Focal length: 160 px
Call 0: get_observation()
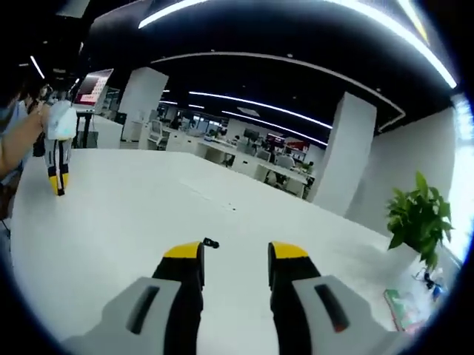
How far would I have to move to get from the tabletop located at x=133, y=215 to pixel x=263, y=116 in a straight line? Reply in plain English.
Roughly 424cm.
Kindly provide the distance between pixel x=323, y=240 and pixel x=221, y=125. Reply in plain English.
Just about 420cm.
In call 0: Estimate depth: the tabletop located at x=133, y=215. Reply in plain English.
Approximately 28cm.
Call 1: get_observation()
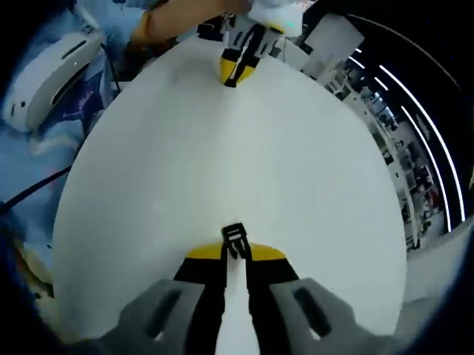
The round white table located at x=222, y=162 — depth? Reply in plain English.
Estimated at 17cm.
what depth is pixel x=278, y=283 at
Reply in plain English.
That's 6cm.
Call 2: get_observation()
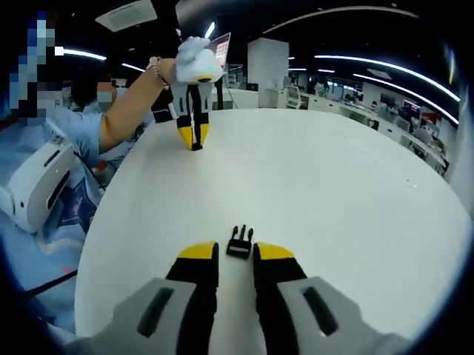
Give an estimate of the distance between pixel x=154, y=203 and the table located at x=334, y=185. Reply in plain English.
Looks like 25cm.
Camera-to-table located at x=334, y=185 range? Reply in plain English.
I'd estimate 20cm.
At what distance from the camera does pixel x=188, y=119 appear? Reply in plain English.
26cm from the camera.
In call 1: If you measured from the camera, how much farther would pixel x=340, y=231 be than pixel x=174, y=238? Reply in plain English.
That's about 8cm.
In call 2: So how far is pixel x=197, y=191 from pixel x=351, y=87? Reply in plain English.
Roughly 527cm.
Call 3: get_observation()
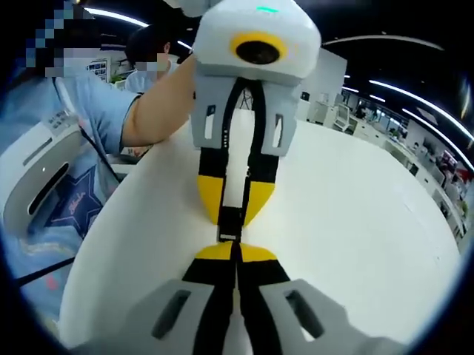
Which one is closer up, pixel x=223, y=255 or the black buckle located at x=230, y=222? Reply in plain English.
That would be pixel x=223, y=255.
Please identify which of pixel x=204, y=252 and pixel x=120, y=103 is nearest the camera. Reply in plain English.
The closer one is pixel x=204, y=252.
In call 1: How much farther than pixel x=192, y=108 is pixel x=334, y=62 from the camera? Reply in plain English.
Estimated 196cm.
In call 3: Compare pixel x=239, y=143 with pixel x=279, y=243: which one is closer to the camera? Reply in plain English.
Pixel x=279, y=243, it seems.
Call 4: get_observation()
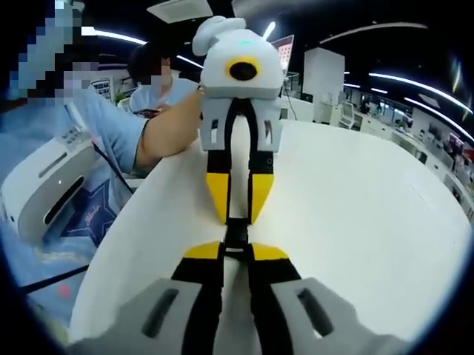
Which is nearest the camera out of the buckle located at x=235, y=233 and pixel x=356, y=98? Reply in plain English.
The buckle located at x=235, y=233 is in front.
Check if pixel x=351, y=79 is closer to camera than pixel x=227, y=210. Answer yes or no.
No.
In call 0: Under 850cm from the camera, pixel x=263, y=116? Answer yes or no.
Yes.
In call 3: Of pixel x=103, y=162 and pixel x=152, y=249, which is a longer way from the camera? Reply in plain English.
That would be pixel x=103, y=162.
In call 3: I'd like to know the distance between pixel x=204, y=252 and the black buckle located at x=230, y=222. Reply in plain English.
They're about 6cm apart.
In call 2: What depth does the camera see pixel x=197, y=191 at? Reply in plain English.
Roughly 20cm.
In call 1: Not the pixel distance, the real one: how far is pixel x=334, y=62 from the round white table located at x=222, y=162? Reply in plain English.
Roughly 374cm.
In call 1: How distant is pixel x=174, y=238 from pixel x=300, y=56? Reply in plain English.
My estimate is 222cm.
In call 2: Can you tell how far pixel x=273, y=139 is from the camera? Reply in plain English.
35cm, roughly.
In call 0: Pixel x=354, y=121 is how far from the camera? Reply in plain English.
About 169cm from the camera.
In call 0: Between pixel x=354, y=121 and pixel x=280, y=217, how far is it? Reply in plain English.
Around 212cm.
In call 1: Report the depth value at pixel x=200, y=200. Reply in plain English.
14cm, roughly.
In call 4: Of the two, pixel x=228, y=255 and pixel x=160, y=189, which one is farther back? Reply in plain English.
Farther: pixel x=160, y=189
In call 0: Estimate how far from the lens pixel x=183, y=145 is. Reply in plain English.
Maybe 259cm.
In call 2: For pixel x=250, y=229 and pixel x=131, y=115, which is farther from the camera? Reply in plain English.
That's pixel x=131, y=115.
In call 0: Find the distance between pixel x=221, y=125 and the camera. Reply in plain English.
Roughly 425cm.
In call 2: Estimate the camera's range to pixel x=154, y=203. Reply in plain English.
It's about 17cm away.
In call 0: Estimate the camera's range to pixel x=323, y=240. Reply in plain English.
46cm or so.
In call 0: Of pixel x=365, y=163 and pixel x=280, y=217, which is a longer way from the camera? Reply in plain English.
Looks like pixel x=365, y=163.
